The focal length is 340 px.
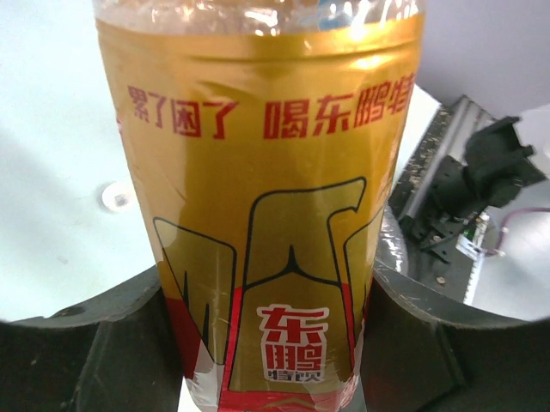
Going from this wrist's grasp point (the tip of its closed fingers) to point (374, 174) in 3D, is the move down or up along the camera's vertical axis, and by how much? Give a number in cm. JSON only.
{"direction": "up", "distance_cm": 2.5}

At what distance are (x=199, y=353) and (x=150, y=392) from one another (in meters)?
0.016

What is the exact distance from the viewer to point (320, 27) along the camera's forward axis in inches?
2.08

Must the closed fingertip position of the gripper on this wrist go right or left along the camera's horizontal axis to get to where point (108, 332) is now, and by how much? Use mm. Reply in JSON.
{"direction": "left", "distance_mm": 31}

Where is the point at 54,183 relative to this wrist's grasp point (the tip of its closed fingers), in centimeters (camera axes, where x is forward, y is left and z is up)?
(18.6, 22.3, 4.3)

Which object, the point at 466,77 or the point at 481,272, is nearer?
the point at 481,272

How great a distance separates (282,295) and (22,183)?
0.354 meters

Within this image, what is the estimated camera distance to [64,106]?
379 millimetres

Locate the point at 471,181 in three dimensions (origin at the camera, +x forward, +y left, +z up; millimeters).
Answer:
(439, -255, 36)

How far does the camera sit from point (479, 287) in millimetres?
456

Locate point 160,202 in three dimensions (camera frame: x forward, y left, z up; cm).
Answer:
(7.2, 2.5, 0.1)

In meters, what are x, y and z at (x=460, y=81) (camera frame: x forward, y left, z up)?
(0.672, -0.368, 0.256)

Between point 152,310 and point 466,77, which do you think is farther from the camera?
point 466,77

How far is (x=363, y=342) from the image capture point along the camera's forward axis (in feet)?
0.368

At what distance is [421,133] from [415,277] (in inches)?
11.22

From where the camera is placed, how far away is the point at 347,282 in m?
0.083

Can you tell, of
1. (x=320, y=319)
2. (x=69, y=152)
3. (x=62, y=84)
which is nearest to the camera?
(x=320, y=319)

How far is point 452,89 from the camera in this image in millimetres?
687

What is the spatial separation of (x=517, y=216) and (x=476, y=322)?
0.613m

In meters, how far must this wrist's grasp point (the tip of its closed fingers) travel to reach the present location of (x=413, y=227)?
0.359

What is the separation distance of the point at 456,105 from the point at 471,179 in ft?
1.047

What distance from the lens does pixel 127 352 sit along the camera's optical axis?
0.239 feet

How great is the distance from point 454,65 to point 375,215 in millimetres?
724

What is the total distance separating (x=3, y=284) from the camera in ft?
0.924

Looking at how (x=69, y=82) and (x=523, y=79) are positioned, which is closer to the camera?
(x=69, y=82)

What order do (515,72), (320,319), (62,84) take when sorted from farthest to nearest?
(515,72)
(62,84)
(320,319)

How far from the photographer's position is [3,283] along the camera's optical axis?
11.10 inches
